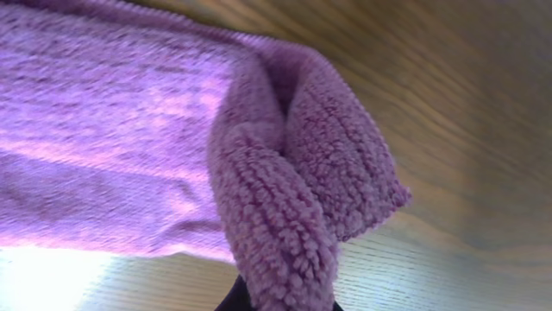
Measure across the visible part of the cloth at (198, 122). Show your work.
Actual size ≈ 12.4 cm
Edges: (166, 254), (221, 29)
Apparent size = √((221 − 166)² + (254 − 29)²) = 232 px
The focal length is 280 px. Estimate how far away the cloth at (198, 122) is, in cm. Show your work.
Depth = focal length × actual size / apparent size = 280 × 12.4 / 232 = 15.0 cm
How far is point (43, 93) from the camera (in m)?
0.116
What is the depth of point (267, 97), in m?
0.123
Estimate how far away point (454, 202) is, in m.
0.208
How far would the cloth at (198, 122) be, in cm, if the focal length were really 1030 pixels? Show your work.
Depth = focal length × actual size / apparent size = 1030 × 12.4 / 232 = 55.1 cm
